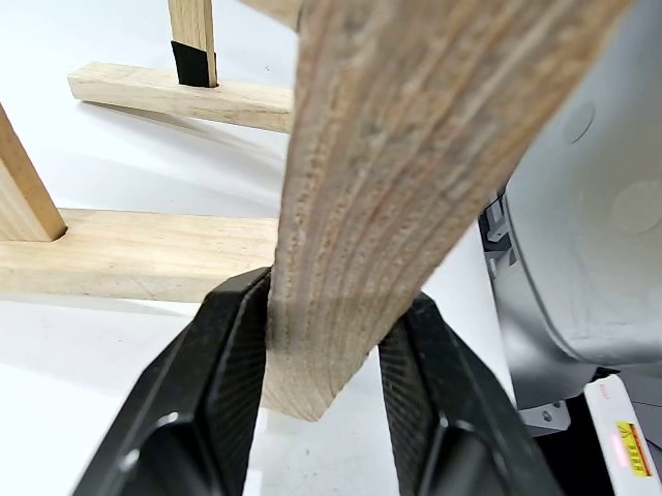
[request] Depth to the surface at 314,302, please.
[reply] Close to 6.7 cm.
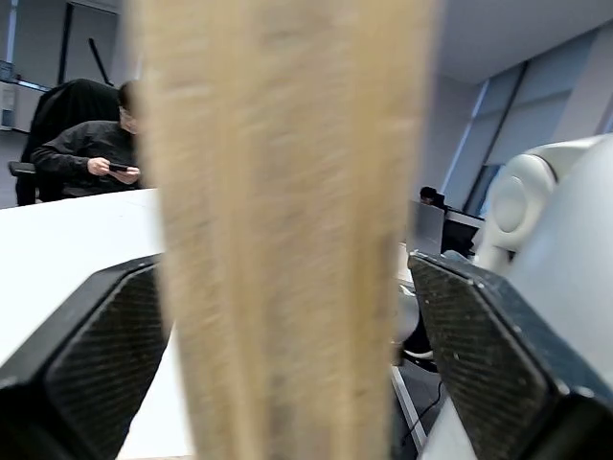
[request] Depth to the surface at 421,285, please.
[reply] Close to 8.9 cm.
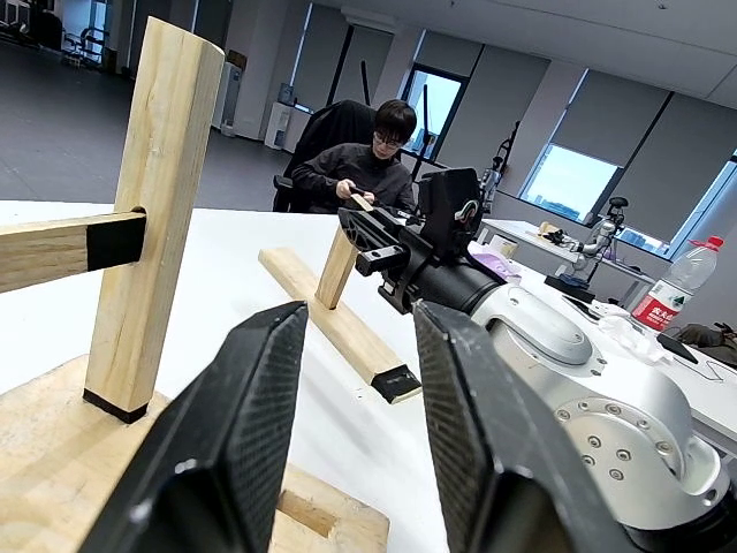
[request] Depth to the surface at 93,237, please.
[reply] Close to 16.8 cm.
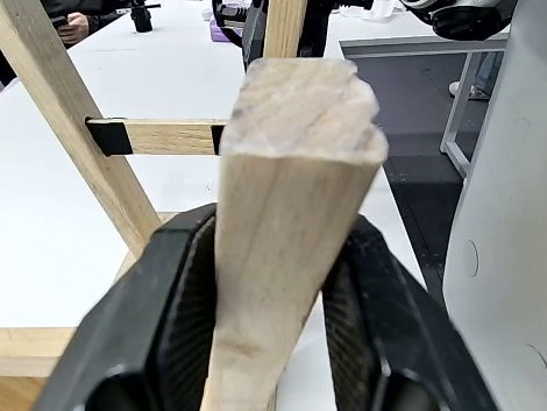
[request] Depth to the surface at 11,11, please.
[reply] Close to 14.7 cm.
